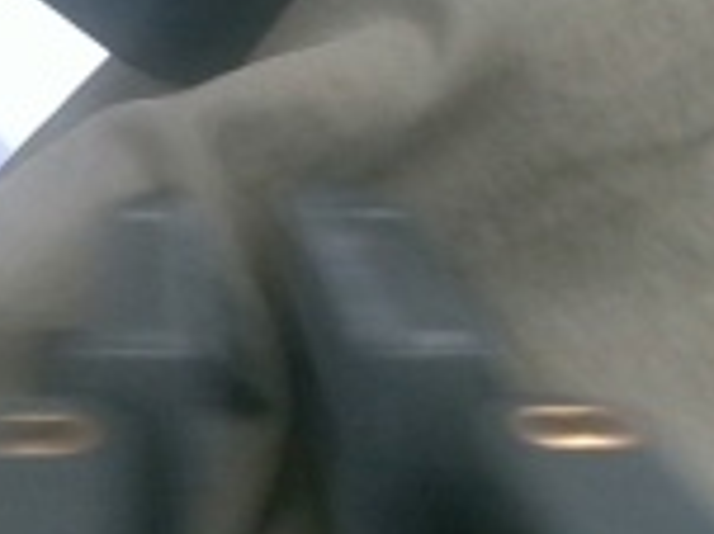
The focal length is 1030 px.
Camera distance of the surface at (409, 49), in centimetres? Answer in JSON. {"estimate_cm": 10.8}
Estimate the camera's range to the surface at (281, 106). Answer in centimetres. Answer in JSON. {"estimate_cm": 10.4}
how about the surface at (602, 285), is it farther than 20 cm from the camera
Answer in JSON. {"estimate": false}
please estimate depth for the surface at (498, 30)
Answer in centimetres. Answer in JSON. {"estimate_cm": 11.0}
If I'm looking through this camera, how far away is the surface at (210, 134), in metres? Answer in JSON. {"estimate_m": 0.104}
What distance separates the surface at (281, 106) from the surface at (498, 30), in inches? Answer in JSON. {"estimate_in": 1.0}
